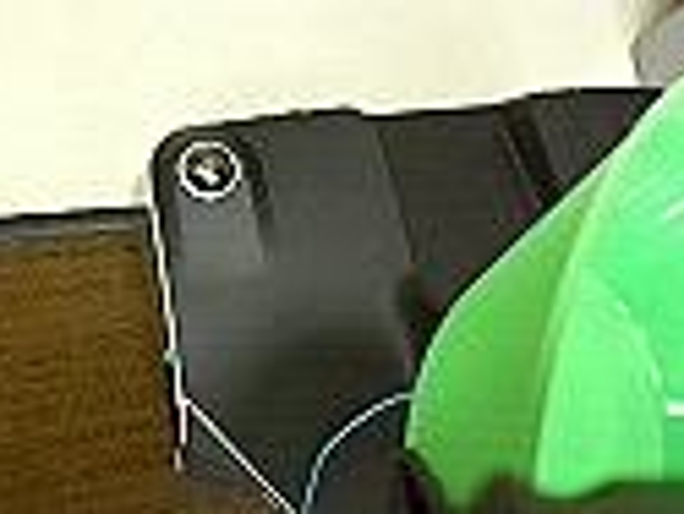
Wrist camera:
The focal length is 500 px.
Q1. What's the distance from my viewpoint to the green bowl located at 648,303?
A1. ~187 mm

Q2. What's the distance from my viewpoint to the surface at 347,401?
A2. ~414 mm

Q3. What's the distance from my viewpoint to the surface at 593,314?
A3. ~186 mm

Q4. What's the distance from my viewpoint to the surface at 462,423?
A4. ~130 mm

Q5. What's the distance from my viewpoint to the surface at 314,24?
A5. ~825 mm

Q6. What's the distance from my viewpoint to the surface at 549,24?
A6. ~948 mm

